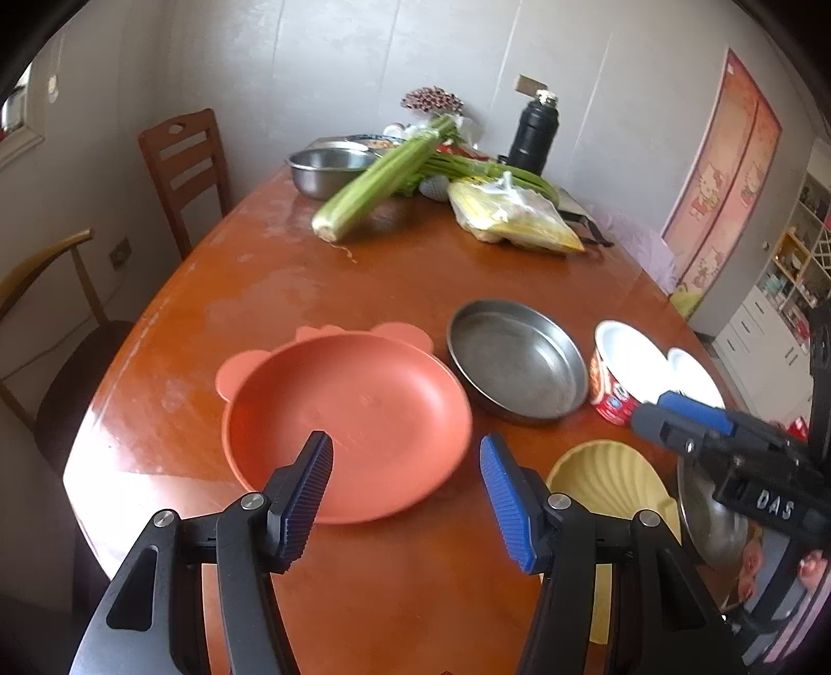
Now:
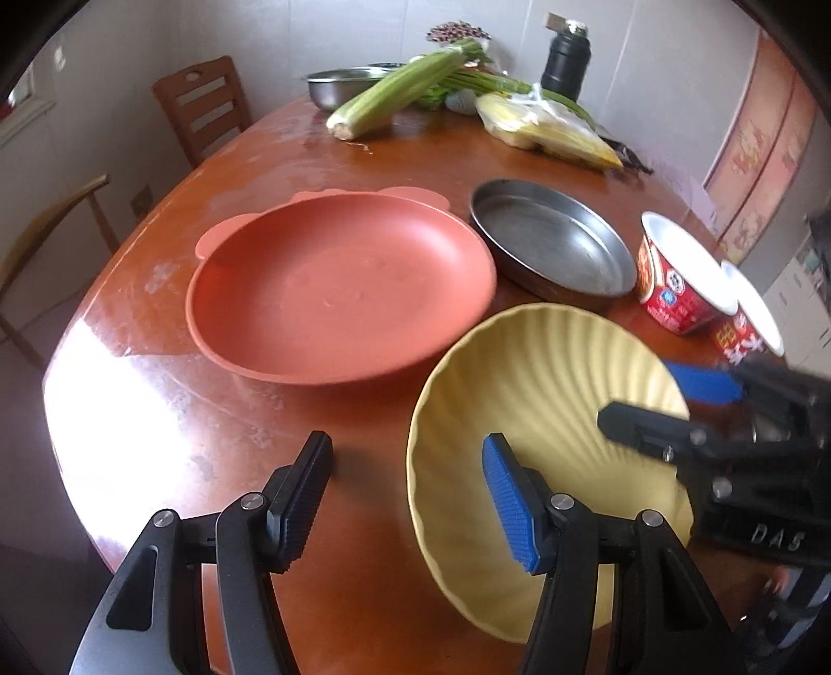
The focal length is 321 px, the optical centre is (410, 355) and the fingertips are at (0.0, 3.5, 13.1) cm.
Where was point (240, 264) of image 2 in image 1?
[259, 401]
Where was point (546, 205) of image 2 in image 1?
[512, 318]
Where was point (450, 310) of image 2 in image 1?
[436, 452]
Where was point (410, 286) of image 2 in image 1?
[402, 426]
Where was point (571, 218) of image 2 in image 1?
[533, 328]
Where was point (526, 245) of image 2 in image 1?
[494, 366]
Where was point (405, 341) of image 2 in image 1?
[401, 480]
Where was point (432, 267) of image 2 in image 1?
[419, 408]
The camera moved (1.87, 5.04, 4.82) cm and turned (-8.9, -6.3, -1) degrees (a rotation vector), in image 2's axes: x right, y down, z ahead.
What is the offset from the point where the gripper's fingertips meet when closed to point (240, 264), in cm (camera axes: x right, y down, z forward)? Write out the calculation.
In image 1: (259, 401)
Lens distortion: too large to triangulate
Estimated depth ≈ 15.8 cm
Right of the camera ≈ -9.6 cm
Down from the camera ≈ -5.2 cm
Offset = (right, down, depth) − fingertips = (-9.6, -5.2, 15.8) − (0.0, 3.5, 13.1) = (-9.6, -8.7, 2.7) cm
If I closed now, would that point be between the fingertips? no
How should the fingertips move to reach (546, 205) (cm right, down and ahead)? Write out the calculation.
In image 1: (512, 318)
Lens distortion: too large to triangulate
Estimated depth ≈ 24.6 cm
Right of the camera ≈ 12.2 cm
Down from the camera ≈ -13.4 cm
Offset = (right, down, depth) − fingertips = (12.2, -13.4, 24.6) − (0.0, 3.5, 13.1) = (12.2, -16.9, 11.5) cm
If I closed now, would that point be between the fingertips? no
